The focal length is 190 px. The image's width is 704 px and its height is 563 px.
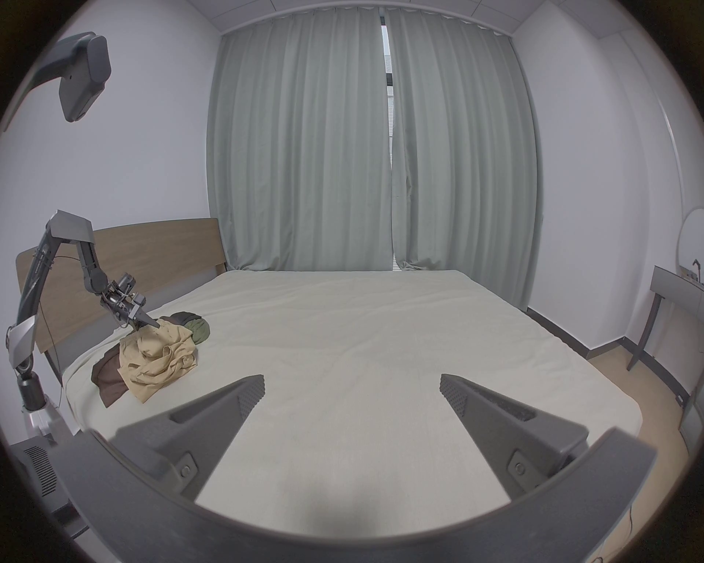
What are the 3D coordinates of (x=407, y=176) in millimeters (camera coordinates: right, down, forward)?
(403, -759, 1230)

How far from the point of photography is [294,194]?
1343 mm

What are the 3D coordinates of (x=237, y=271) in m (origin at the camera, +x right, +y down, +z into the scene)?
(-0.971, -0.092, 1.471)

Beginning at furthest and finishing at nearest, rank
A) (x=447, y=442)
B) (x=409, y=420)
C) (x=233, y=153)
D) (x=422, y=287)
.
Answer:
(x=233, y=153) → (x=422, y=287) → (x=409, y=420) → (x=447, y=442)

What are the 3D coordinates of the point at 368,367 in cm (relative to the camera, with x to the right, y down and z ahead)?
(4.5, 22.6, 48.0)

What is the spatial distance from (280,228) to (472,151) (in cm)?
160.9

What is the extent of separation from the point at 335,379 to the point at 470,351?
1.351 ft

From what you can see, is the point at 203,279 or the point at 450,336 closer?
the point at 450,336

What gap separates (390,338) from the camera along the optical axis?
607 mm

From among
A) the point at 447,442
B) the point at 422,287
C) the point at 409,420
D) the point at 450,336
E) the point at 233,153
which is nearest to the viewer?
the point at 447,442

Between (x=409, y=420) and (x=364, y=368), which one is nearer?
(x=409, y=420)

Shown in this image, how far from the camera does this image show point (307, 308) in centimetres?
84.0

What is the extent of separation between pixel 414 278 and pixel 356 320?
0.69 m

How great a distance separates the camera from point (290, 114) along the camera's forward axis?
43.99 inches

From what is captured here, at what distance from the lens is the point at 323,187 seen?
1291 millimetres

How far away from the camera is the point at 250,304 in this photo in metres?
0.85

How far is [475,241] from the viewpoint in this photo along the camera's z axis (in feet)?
4.39

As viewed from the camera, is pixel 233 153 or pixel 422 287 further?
pixel 233 153

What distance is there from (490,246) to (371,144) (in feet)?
3.97

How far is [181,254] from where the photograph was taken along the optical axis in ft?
3.34

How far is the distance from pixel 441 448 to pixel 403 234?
1.33m

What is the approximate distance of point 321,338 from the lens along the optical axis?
61.5 centimetres

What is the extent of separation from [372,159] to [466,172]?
71.2 centimetres
